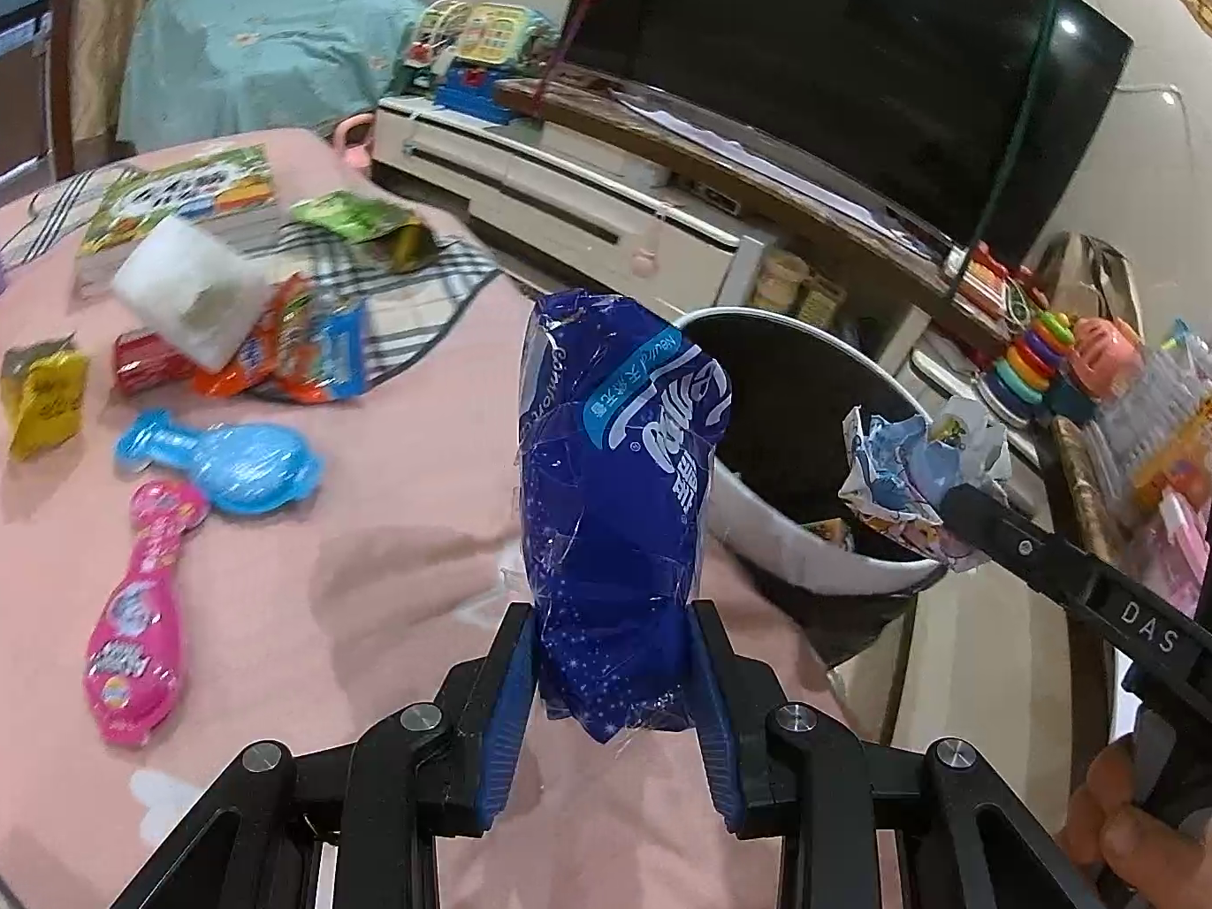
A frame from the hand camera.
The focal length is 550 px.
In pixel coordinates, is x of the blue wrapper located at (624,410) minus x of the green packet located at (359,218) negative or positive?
positive
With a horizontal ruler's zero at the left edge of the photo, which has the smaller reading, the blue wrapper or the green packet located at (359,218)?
the green packet
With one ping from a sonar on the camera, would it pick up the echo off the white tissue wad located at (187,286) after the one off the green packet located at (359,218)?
no
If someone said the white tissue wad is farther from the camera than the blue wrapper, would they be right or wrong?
right
